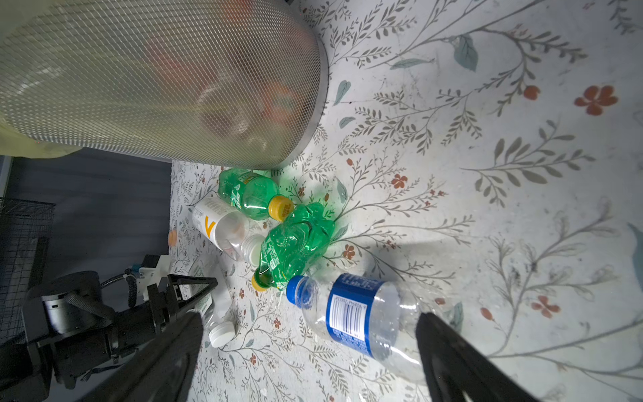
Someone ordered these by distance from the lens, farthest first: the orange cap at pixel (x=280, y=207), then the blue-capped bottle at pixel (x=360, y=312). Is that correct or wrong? Correct
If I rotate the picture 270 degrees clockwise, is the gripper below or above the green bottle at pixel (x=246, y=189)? Above
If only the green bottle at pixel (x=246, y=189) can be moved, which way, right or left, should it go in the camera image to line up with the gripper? Right
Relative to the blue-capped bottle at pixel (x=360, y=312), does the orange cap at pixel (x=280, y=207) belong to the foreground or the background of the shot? The background
